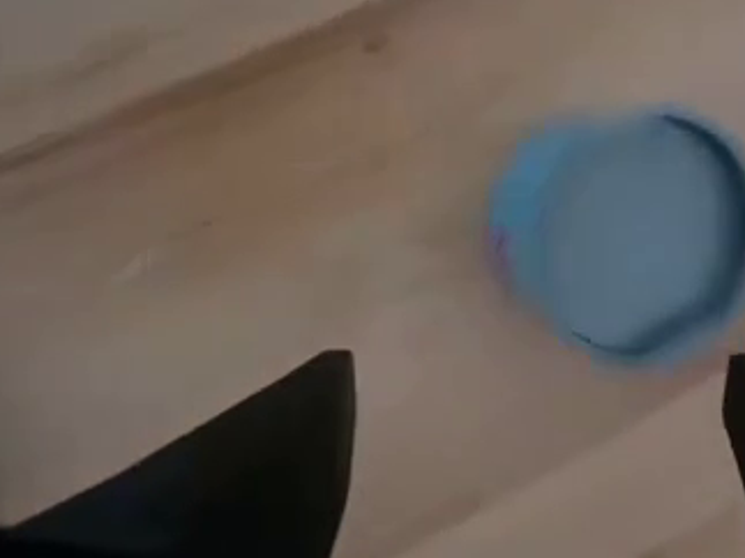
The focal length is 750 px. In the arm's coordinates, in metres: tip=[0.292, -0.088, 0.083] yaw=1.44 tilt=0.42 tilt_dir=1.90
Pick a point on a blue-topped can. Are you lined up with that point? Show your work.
Blue-topped can: pixel (630, 234)
Where the gripper would land: (390, 277)
Gap right in the picture ≈ 0.071 m
Gap up in the picture ≈ 0.008 m
Picture right, in the arm's axes = (cos(yaw), sin(yaw)) = (cos(1.44), sin(1.44)) = (0.130, 0.991)
Picture up, in the arm's axes = (-sin(yaw), cos(yaw)) = (-0.991, 0.130)
Move = gap right × picture right + gap up × picture up = 0.071 × (0.130, 0.991) + 0.008 × (-0.991, 0.130) = (0.001, 0.071) m
New position = tip + move = (0.292, -0.088) + (0.001, 0.071) = (0.293, -0.017) m
Length of the move = √(0.001² + 0.071²) = 0.071 m
Lined up (within 0.02 m)? 0.071 ≥ 0.02, so no
